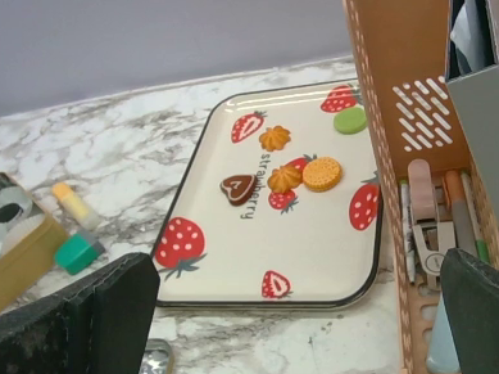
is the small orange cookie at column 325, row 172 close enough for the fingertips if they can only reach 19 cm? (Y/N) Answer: N
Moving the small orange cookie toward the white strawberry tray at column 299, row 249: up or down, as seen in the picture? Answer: down
